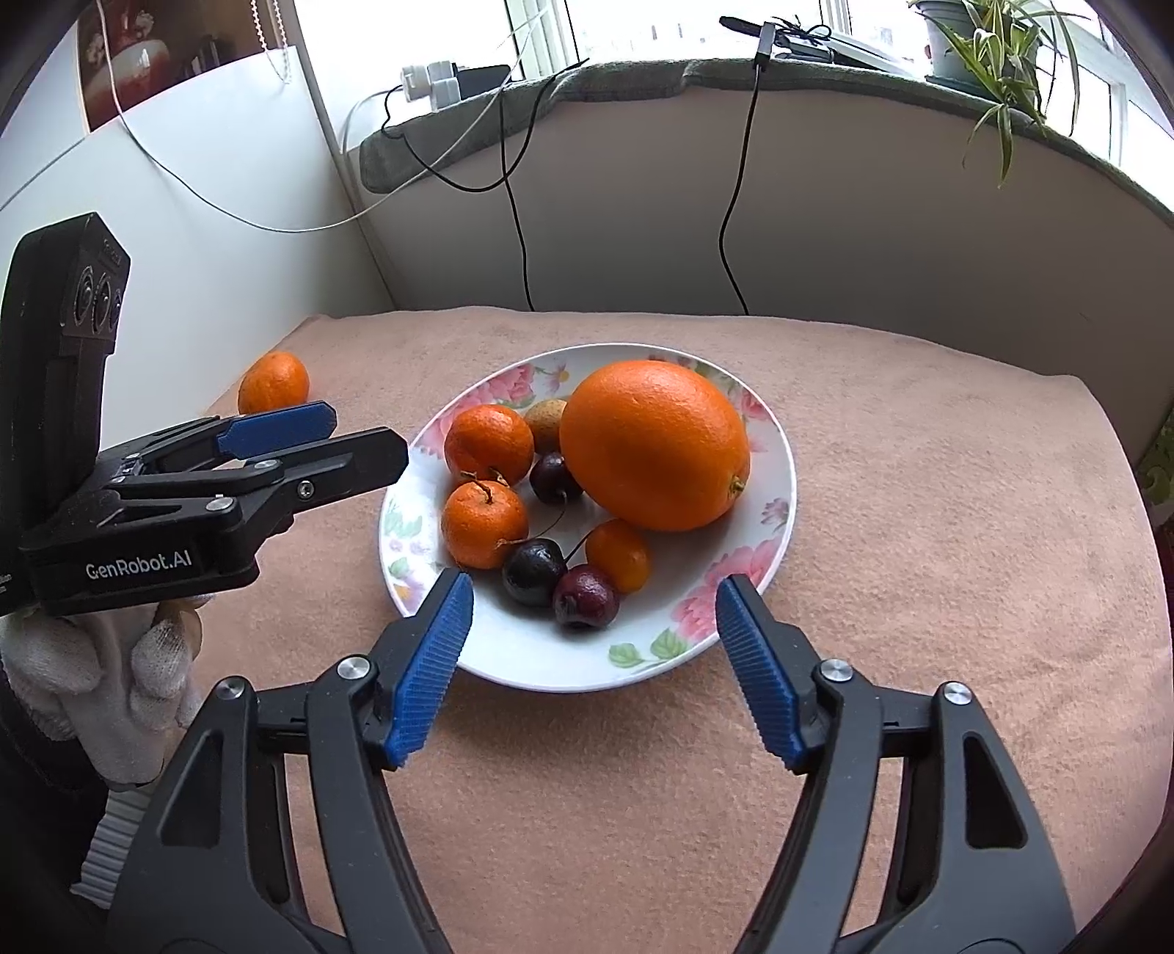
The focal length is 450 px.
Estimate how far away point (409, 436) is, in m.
0.27
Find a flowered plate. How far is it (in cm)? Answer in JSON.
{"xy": [662, 627], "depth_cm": 14.2}
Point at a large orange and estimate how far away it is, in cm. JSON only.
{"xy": [654, 442], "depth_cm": 14.9}
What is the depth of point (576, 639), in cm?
14.9
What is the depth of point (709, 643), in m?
0.13
